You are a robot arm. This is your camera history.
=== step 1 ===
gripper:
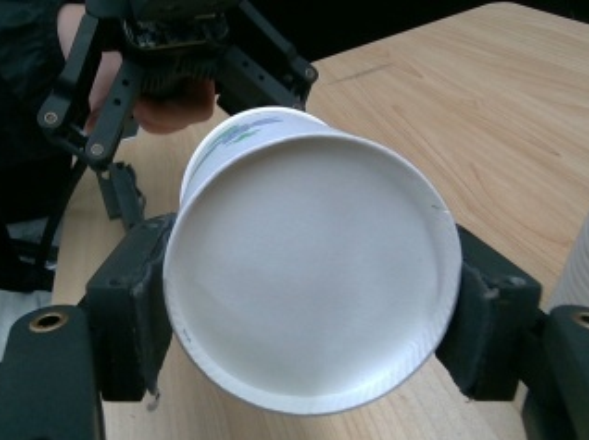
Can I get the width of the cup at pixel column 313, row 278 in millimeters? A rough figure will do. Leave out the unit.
53
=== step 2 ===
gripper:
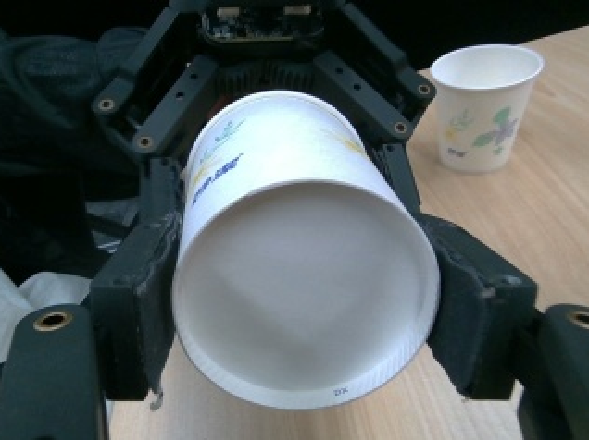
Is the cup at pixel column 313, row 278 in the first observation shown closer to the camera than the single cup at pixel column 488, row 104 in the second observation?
yes
